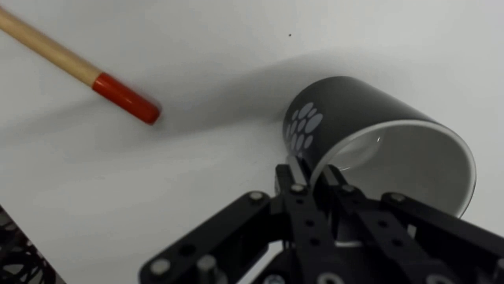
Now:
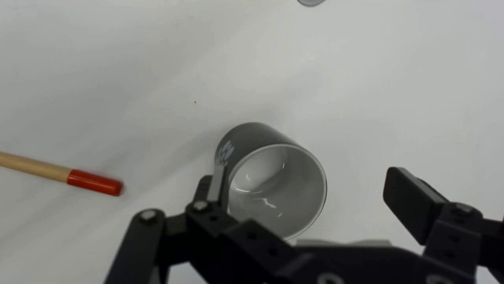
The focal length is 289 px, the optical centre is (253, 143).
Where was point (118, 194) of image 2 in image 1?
[152, 122]
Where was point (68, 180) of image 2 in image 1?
[94, 85]
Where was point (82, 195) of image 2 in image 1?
[107, 109]
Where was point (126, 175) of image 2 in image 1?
[165, 102]
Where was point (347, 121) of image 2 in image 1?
[470, 124]
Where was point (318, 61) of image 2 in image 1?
[481, 30]
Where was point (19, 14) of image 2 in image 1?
out of view
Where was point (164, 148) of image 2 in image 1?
[227, 83]
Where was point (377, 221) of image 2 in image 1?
hidden
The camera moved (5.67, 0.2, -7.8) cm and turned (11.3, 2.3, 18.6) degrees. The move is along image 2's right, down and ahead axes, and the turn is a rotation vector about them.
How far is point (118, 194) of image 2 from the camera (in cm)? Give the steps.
In image 1: (152, 122)
Lens distortion: small
Without the rotation = (152, 122) rotated by (-11.3, -2.3, -18.6) degrees = (145, 215)
Shift in x = 145 − 118 = 27 px
Pixels from centre = 145 − 253 = -108 px
Depth = (focal length × move right − pixels from centre × move ahead) / shift = (289 × 5.67 − (-108) × (-7.8)) / 27 = (1638.63 − 842.4) / 27 = 796.23 / 27 = 29.5 cm
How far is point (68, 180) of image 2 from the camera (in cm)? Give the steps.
In image 1: (94, 85)
Lens distortion: small
Without the rotation = (94, 85) rotated by (-11.3, -2.3, -18.6) degrees = (78, 198)
Shift in y = 198 − 180 = 18 px
Pixels from centre = 198 − 143 = 55 px
Depth = (focal length × move down − pixels from centre × move ahead) / shift = (289 × 0.2 − 55 × (-7.8)) / 18 = (57.8 − (-429)) / 18 = 486.8 / 18 = 27.0 cm
